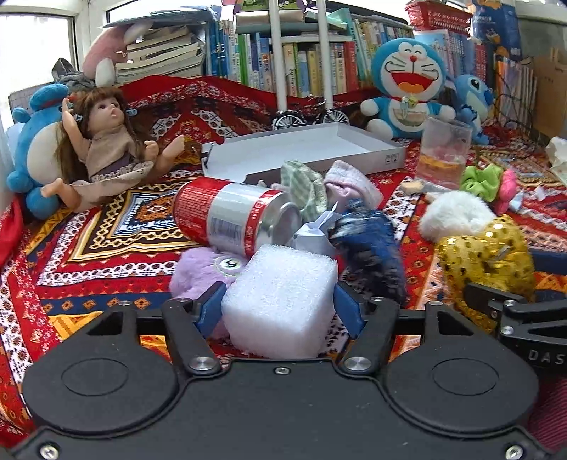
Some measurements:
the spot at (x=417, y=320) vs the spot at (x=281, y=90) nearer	the spot at (x=417, y=320)
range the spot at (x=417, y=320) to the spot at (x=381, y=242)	9 centimeters
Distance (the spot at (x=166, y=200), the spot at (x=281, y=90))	36 centimeters
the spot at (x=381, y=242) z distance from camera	17 centimeters
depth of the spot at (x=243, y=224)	19 centimeters
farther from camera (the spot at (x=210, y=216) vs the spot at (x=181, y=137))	the spot at (x=181, y=137)
